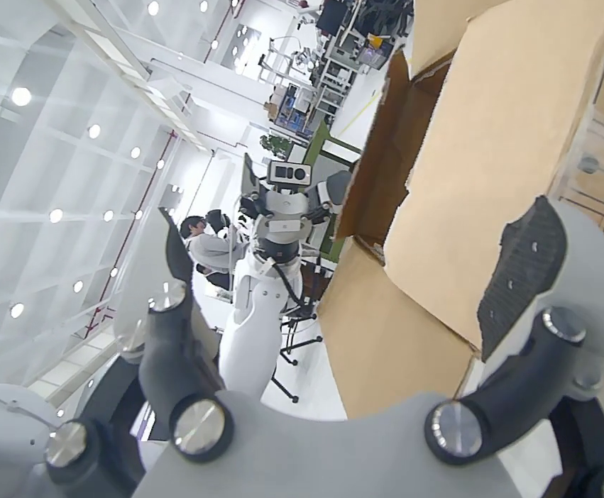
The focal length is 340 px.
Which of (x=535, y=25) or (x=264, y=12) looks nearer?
(x=535, y=25)

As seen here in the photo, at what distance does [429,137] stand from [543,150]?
111 mm

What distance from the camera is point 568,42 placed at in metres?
0.156

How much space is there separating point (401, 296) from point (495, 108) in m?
0.163

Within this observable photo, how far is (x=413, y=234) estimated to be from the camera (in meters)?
0.259

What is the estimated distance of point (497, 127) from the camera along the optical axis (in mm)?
198

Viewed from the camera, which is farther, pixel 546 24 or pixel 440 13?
pixel 440 13

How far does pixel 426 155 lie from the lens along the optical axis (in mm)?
263

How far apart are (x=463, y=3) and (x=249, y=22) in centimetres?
676.2

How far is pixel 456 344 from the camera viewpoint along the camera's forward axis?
0.201 meters

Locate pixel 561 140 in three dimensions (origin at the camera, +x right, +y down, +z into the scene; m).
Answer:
(0.133, -0.054, 0.154)

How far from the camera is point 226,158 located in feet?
20.125

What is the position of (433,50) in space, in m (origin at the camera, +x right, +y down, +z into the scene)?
(0.146, -0.227, 0.349)

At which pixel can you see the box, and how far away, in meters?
[539, 118], 0.169 meters

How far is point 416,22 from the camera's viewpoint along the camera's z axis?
391mm

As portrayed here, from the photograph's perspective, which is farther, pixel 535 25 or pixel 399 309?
pixel 399 309

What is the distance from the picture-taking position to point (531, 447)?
1.007 feet

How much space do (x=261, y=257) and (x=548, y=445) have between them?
367 millimetres
